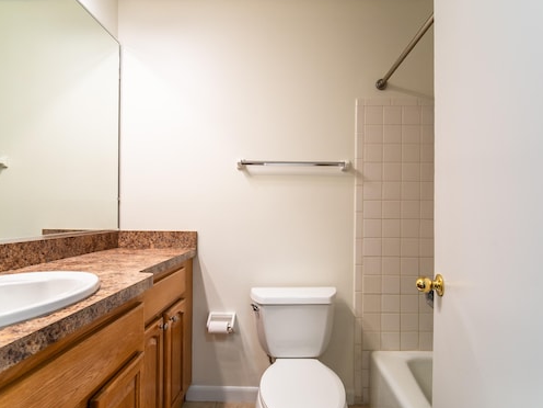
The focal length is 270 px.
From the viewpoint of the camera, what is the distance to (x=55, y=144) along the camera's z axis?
1343 millimetres

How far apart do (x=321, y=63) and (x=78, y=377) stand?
1.82 meters

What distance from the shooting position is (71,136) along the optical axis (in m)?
1.43

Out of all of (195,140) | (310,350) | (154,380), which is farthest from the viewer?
(195,140)

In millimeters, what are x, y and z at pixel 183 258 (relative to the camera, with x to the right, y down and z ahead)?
(-470, 293, 1420)

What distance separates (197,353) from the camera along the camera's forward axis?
1.59m

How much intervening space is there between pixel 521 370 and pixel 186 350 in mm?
1502

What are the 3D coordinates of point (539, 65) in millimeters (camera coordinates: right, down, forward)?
(470, -242, 470)

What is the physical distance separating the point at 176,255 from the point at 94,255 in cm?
44

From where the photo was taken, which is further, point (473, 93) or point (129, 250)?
point (129, 250)

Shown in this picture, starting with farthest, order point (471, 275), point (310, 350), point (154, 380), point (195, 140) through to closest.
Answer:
point (195, 140) > point (310, 350) > point (154, 380) > point (471, 275)

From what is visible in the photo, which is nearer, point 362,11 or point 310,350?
point 310,350

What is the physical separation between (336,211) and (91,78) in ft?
5.22

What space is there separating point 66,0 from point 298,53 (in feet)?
4.01

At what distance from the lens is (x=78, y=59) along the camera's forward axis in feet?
4.83

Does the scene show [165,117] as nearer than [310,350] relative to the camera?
No

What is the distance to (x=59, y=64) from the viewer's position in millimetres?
1376

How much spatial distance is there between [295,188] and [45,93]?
132 cm

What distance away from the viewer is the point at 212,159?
1653 millimetres

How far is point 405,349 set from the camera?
156 centimetres

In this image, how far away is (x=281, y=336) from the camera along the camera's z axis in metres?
1.40

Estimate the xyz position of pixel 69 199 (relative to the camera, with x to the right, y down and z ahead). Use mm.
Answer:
(-1049, -22, 1405)

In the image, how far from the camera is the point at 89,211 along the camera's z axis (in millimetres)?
1504
